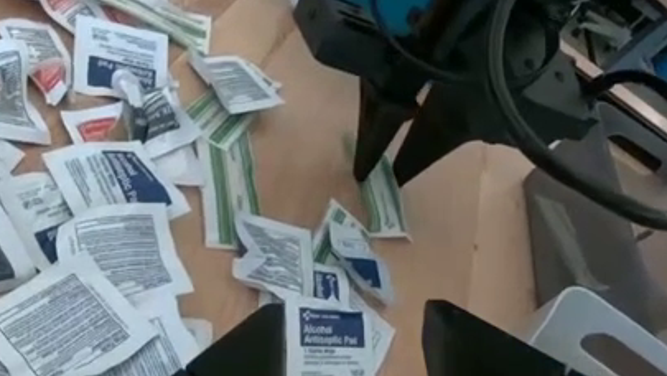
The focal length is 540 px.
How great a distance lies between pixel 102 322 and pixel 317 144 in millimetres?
191

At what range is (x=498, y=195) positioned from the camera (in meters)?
0.433

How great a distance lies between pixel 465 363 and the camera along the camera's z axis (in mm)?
83

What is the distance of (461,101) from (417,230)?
0.301 ft

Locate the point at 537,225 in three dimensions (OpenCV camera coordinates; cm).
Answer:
(15.6, 2.9, 41.9)

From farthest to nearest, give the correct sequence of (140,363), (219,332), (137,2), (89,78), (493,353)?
(137,2), (89,78), (219,332), (140,363), (493,353)

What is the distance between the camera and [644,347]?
0.268 m

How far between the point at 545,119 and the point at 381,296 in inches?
4.74

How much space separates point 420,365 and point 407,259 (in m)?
0.070

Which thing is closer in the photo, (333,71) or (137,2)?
(137,2)

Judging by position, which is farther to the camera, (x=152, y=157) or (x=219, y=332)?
(x=152, y=157)

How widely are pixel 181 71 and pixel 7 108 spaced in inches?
4.26

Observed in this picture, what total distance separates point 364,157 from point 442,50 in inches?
3.24

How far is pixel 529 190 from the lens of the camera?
0.451 meters

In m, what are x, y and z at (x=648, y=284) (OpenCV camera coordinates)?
(0.174, 0.054, 0.302)

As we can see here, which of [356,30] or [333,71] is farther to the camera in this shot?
[333,71]

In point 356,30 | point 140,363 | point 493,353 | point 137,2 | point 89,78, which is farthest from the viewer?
point 137,2

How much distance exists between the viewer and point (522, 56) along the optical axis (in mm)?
259

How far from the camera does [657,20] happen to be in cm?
211.0

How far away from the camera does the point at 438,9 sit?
284 mm

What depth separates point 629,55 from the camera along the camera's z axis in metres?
2.188

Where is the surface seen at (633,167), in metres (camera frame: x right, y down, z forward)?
(0.250, -0.016, 0.463)

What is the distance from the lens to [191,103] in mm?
316
